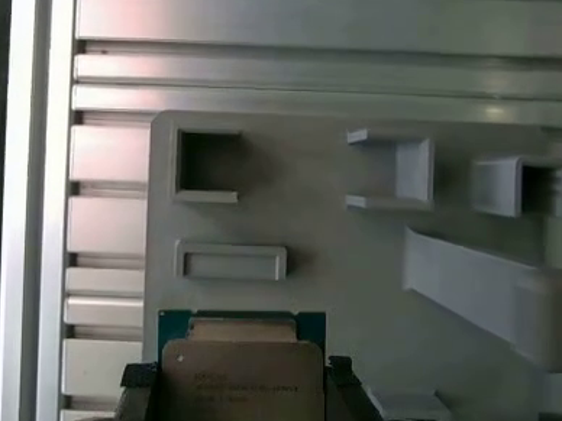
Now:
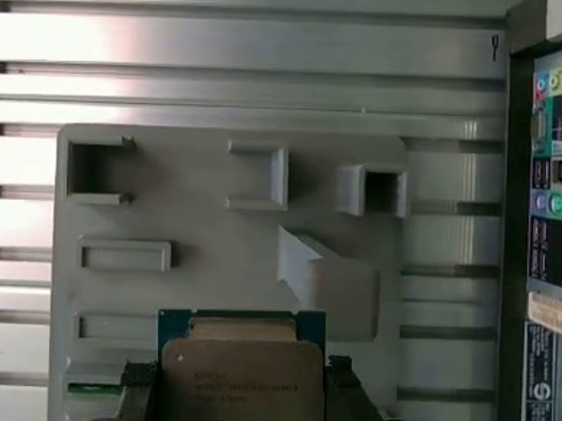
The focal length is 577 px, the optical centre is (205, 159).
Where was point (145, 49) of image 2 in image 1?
[252, 27]
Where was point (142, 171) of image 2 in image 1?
[249, 166]
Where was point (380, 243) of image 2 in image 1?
[519, 248]
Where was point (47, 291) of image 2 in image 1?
[137, 303]
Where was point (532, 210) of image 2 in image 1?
out of view
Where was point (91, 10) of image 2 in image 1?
out of view
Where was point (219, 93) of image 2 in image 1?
[334, 76]
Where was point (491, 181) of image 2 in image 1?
out of view
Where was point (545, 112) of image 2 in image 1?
out of view
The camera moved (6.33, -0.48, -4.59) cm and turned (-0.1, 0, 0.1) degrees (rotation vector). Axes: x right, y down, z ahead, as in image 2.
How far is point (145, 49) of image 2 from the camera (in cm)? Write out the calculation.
In image 1: (252, 27)
Lens distortion: small
With the camera's turn undone = (252, 27) rotated by (0.1, 0, -0.1) degrees = (252, 26)
Disparity in x = 252 - 145 = 107 px
Pixels from centre = 252 - 205 = 47 px
Depth = (focal length * move right - pixels from centre * move ahead) / disparity = (577 * 6.33 - 47 * (-4.59)) / 107 = (3652.41 - (-215.73)) / 107 = 3868.14 / 107 = 36.2 cm
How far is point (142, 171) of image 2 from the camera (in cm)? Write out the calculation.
In image 1: (249, 166)
Lens distortion: small
With the camera's turn undone = (249, 166) rotated by (0.1, 0, -0.1) degrees = (249, 165)
Disparity in x = 249 - 142 = 107 px
Pixels from centre = 249 - 205 = 44 px
Depth = (focal length * move right - pixels from centre * move ahead) / disparity = (577 * 6.33 - 44 * (-4.59)) / 107 = (3652.41 - (-201.96)) / 107 = 3854.37 / 107 = 36.0 cm
